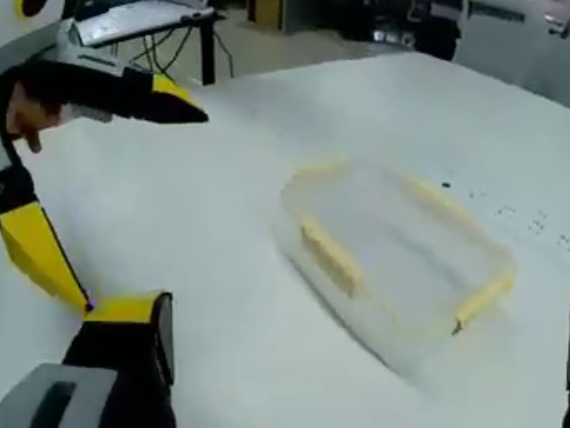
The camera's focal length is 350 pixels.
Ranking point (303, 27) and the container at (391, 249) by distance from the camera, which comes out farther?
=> point (303, 27)
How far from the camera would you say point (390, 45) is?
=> approx. 4407 millimetres
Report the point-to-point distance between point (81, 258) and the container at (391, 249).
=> approx. 308 millimetres
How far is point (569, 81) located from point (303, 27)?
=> approx. 4664 millimetres
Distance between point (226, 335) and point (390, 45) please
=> approx. 5040 millimetres
